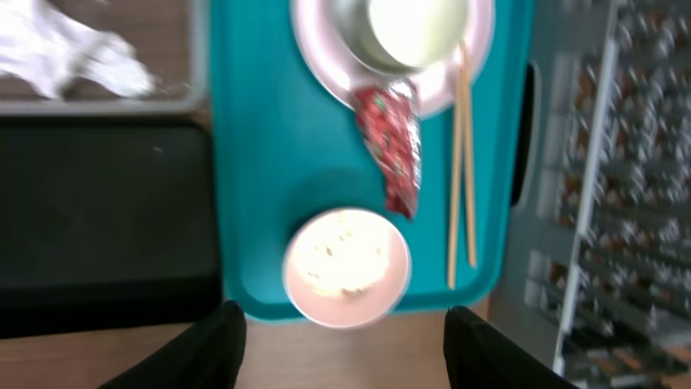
Q1. In a horizontally flipped copy of this photo, which side of the red wrapper would the white tissue be on: right or left?
A1. right

Q2. After a horizontal flip of the image, would the red wrapper sit on the left side of the white tissue?
A2. yes

